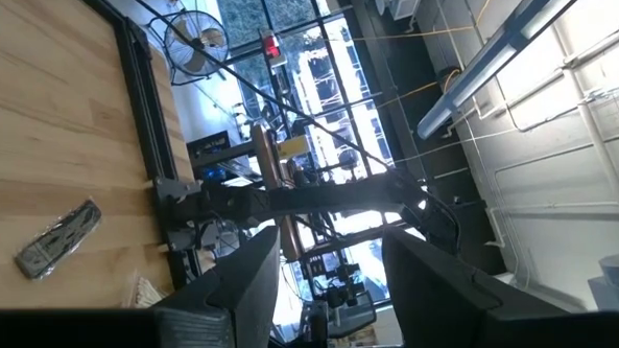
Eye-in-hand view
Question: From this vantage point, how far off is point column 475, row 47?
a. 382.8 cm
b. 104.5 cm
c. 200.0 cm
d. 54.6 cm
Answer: a. 382.8 cm

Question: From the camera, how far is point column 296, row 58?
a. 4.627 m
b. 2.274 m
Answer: a. 4.627 m

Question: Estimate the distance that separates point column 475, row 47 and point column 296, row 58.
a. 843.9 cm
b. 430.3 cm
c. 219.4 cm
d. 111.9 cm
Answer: c. 219.4 cm

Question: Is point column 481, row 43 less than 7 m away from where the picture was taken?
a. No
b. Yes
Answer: b. Yes

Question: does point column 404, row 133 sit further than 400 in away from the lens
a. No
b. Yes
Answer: a. No

